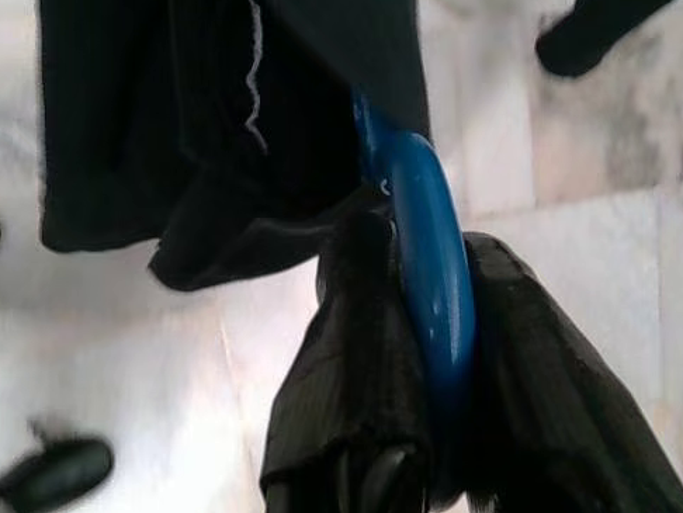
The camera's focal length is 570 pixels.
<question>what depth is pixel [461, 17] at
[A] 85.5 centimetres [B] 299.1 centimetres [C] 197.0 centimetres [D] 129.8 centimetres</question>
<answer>A</answer>
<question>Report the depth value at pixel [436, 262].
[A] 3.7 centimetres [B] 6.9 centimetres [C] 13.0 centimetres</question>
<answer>B</answer>
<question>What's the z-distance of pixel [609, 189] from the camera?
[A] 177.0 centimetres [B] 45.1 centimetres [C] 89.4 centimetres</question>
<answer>C</answer>
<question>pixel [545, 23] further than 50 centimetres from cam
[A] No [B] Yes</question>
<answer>B</answer>
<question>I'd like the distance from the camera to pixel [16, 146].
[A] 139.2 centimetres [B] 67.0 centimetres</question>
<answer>B</answer>
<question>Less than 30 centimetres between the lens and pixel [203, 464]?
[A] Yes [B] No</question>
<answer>B</answer>
